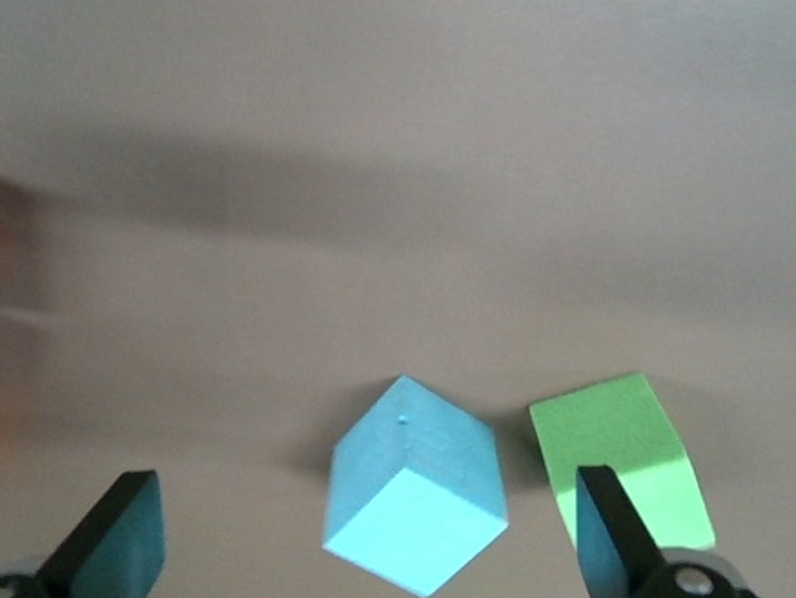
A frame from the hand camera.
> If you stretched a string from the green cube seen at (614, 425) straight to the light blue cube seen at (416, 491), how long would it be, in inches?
As the crow flies, the green cube seen at (614, 425) to the light blue cube seen at (416, 491) is 3.8 inches.
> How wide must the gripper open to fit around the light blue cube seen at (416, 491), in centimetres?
Edge to edge, the light blue cube seen at (416, 491) spans 8.9 centimetres.
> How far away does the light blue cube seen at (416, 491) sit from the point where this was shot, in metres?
Seen from the camera, the light blue cube seen at (416, 491) lies at a depth of 0.293 metres.
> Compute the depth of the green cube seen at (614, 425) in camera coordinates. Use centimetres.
From where the picture was taken, the green cube seen at (614, 425) is about 32.2 centimetres away.
